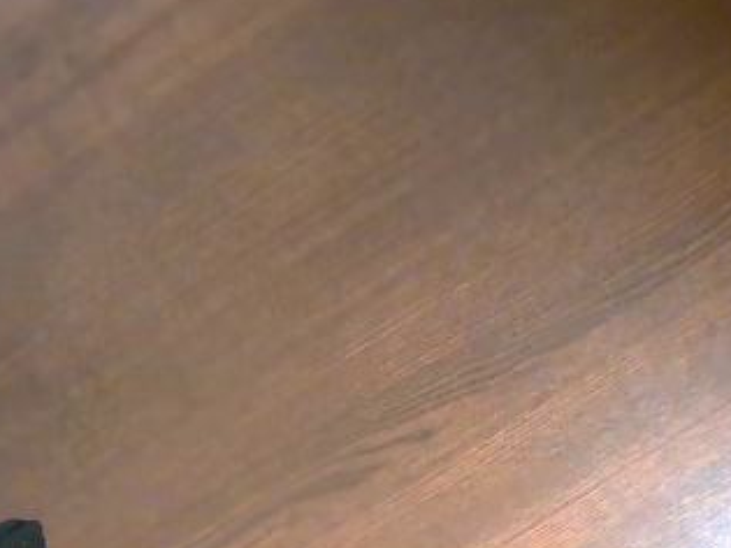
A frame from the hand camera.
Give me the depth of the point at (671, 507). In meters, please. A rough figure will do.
0.42m
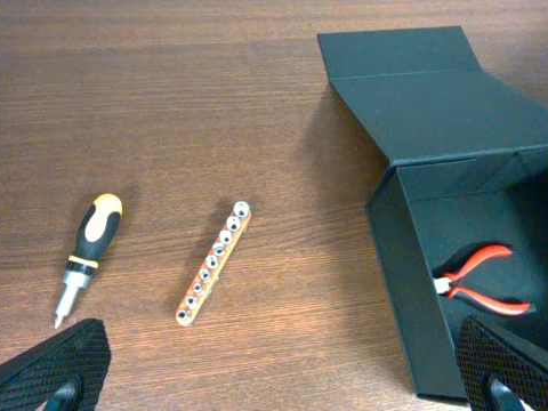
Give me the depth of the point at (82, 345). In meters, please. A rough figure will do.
0.09m
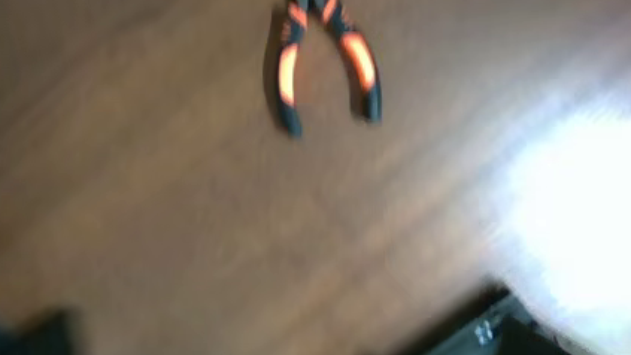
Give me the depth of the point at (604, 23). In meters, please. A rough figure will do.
0.36m
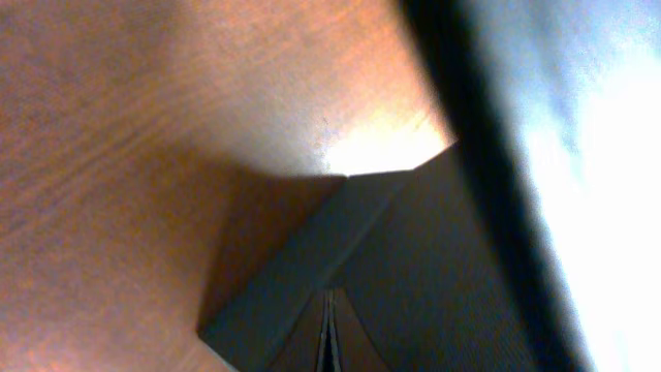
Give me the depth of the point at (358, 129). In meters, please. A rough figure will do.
0.36m
